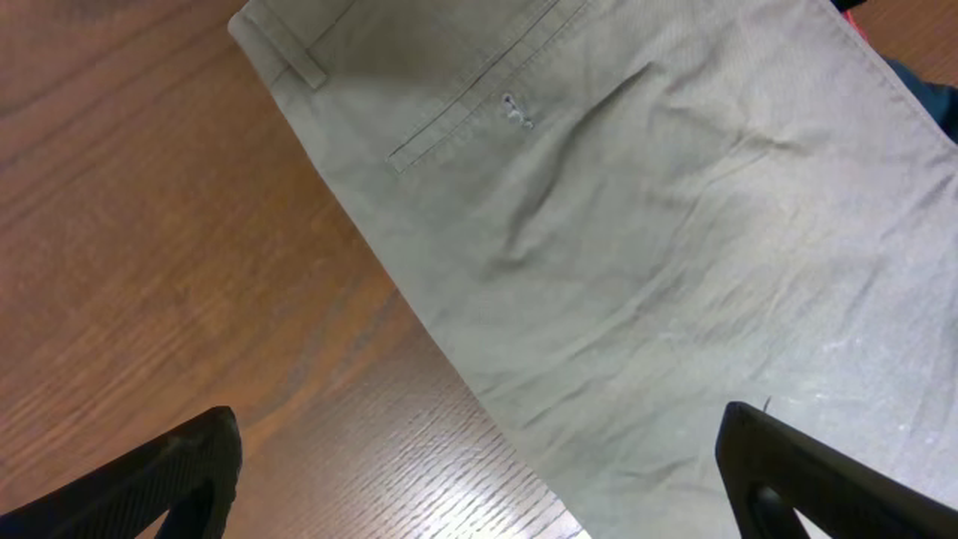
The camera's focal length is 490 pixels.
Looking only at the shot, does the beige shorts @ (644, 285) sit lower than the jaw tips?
no
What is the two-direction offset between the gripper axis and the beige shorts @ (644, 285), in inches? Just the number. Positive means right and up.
[3.5, -1.7]
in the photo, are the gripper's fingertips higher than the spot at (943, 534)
yes
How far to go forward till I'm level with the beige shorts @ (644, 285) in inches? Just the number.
6.2
